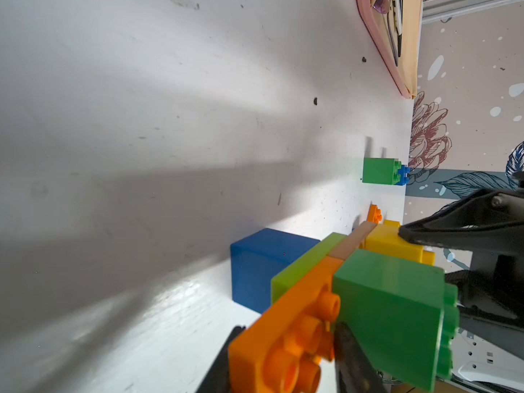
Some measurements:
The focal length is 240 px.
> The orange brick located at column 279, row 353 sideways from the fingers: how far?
Left by 0.2 cm.
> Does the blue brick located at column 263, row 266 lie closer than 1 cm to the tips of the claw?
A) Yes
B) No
B
